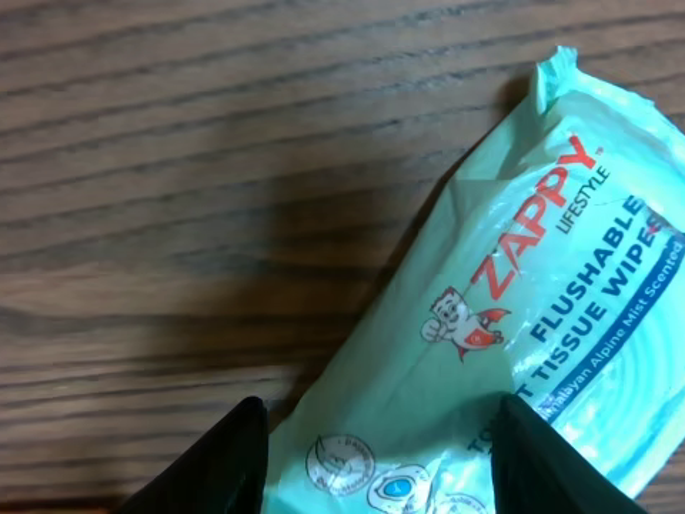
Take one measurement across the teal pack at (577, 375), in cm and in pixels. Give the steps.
True size ≈ 7.1 cm
Edges: (407, 256), (677, 445)
Apparent size = √((677 - 407)² + (445 - 256)²) = 330 px
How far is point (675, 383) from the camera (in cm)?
9.4
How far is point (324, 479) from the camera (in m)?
0.09
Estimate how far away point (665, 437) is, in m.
0.10
